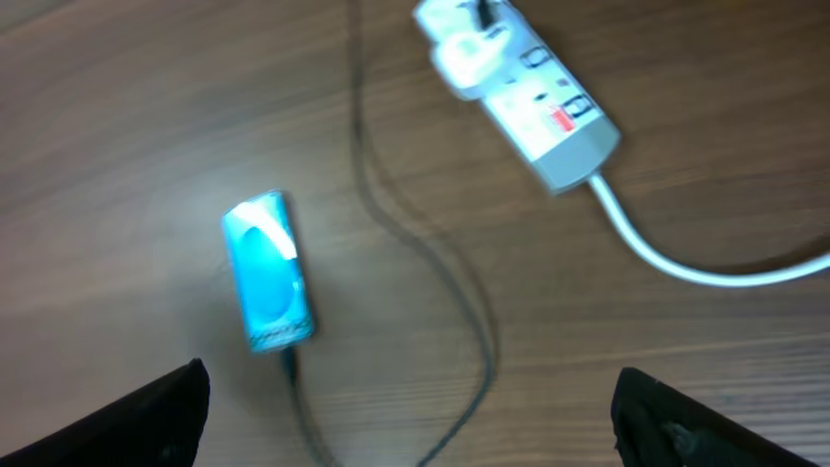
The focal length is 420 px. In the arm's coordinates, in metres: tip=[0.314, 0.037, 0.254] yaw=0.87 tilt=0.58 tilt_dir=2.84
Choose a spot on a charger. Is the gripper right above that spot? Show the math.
Charger: pixel (499, 69)
Where the gripper would land: (491, 304)
Gap right in the picture ≈ 0.013 m
Gap up in the picture ≈ 0.183 m
Picture right, in the arm's axes = (cos(yaw), sin(yaw)) = (cos(0.87), sin(0.87)) = (0.645, 0.764)
Picture up, in the arm's axes = (-sin(yaw), cos(yaw)) = (-0.764, 0.645)
Move = gap right × picture right + gap up × picture up = 0.013 × (0.645, 0.764) + 0.183 × (-0.764, 0.645) = (-0.131, 0.128) m
Goal = tip + move = (0.314, 0.037) + (-0.131, 0.128) = (0.183, 0.165) m
Length of the move = √((-0.131)² + 0.128²) = 0.183 m
Lined up (within 0.02 m)? 0.183 ≥ 0.02, so no
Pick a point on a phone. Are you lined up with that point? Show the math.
Phone: pixel (257, 228)
Where the gripper would land: (491, 304)
Gap right in the picture ≈ -0.227 m
Gap up in the picture ≈ 0.069 m
Picture right, in the arm's axes = (cos(yaw), sin(yaw)) = (cos(0.87), sin(0.87)) = (0.645, 0.764)
Picture up, in the arm's axes = (-sin(yaw), cos(yaw)) = (-0.764, 0.645)
Move = gap right × picture right + gap up × picture up = -0.227 × (0.645, 0.764) + 0.069 × (-0.764, 0.645) = (-0.199, -0.129) m
Goal = tip + move = (0.314, 0.037) + (-0.199, -0.129) = (0.115, -0.092) m
Length of the move = √((-0.199)² + (-0.129)²) = 0.237 m
Lined up (within 0.02 m)? 0.237 ≥ 0.02, so no
